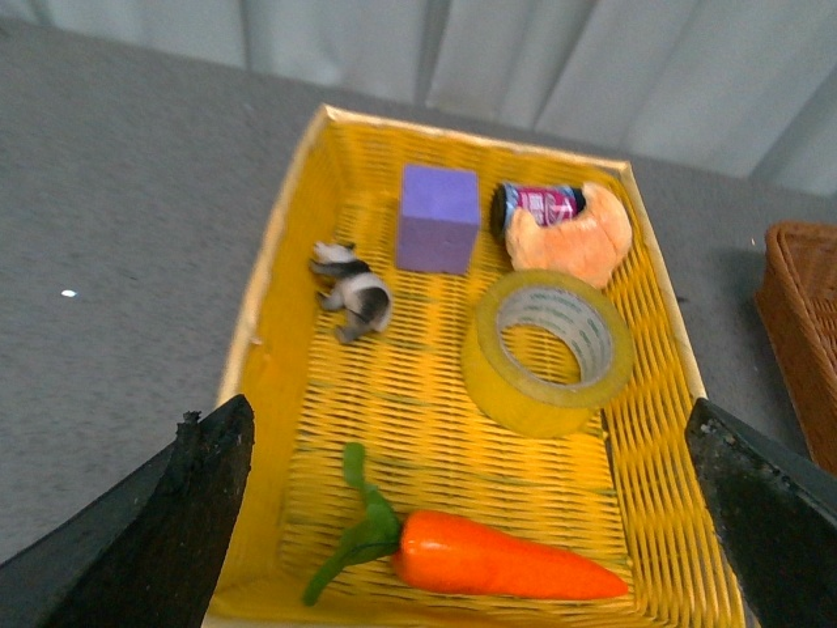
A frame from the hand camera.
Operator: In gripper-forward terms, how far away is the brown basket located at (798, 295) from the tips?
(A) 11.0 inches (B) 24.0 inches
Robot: A
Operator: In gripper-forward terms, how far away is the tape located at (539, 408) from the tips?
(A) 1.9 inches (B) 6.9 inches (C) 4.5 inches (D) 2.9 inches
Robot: B
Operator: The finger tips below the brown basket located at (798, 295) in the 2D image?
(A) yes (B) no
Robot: A
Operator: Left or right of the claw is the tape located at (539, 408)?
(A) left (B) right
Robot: B
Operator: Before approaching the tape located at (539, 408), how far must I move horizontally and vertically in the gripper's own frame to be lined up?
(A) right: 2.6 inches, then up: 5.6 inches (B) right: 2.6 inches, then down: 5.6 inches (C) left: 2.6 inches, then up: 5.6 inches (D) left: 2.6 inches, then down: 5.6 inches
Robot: B
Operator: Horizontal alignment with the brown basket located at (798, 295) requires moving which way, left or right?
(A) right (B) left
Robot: A
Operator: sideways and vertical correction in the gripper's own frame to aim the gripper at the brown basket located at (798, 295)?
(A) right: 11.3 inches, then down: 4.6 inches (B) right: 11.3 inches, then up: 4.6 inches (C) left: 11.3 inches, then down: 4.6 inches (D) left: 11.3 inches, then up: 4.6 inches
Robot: A
